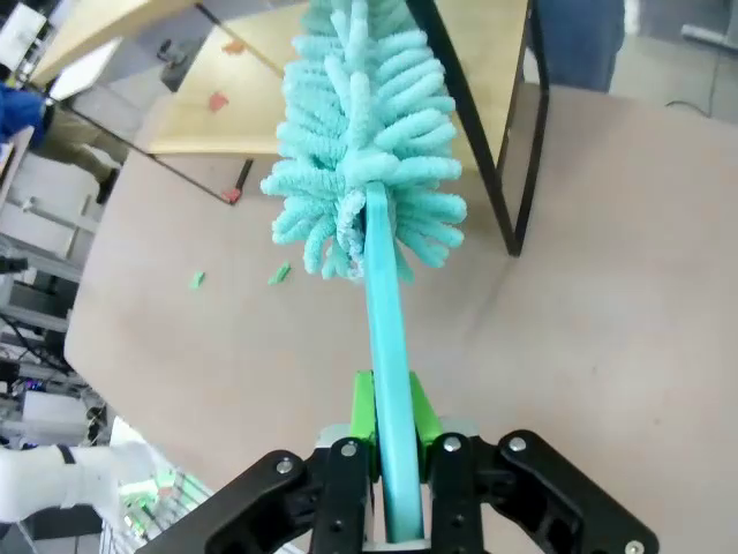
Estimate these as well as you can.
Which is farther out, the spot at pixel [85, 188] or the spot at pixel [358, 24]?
The spot at pixel [85, 188]
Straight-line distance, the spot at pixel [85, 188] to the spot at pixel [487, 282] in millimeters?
Approximately 3262 mm
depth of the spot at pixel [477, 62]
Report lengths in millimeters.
Approximately 272 mm
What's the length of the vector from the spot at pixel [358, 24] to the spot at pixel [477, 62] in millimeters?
Approximately 156 mm
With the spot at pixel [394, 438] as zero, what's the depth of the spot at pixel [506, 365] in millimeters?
Approximately 260 mm
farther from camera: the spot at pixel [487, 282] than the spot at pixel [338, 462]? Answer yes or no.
Yes
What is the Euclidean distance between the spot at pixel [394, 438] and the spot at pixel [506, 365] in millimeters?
Approximately 289 mm
